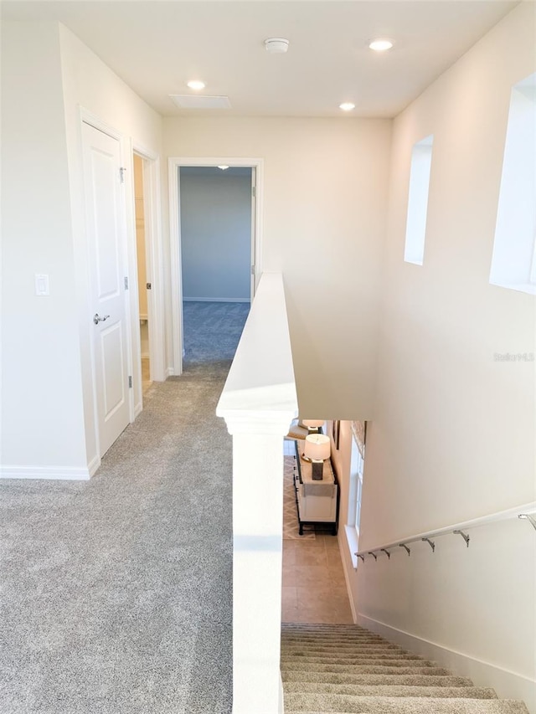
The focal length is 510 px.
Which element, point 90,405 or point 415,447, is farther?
point 415,447

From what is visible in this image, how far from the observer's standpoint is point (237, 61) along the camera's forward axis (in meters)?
3.04

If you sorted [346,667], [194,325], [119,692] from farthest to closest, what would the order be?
[194,325]
[346,667]
[119,692]

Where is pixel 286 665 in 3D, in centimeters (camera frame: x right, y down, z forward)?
(8, 136, 224)

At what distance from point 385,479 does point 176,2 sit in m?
3.81

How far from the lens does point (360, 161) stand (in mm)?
4738

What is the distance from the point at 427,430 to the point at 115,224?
2476 millimetres

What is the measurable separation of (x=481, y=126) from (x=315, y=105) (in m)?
1.89

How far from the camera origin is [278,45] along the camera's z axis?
2680 millimetres

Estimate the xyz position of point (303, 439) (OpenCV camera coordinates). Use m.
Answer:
(0.59, 1.38, 8.45)

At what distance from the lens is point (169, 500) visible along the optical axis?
283 centimetres

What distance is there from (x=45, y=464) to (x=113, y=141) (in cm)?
209

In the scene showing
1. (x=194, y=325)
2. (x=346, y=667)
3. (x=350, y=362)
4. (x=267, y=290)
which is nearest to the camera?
(x=346, y=667)

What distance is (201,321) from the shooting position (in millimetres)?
8328

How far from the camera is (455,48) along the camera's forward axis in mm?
2764

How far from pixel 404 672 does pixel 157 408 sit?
263 cm

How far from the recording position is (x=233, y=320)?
337 inches

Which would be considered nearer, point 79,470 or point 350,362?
point 79,470

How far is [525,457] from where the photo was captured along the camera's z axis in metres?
2.00

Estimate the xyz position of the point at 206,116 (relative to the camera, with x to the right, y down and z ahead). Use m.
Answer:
(-0.56, -2.17, 4.59)

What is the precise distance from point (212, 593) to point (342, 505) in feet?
17.0

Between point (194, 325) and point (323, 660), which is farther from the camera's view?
point (194, 325)

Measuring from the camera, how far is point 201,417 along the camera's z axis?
4027 mm
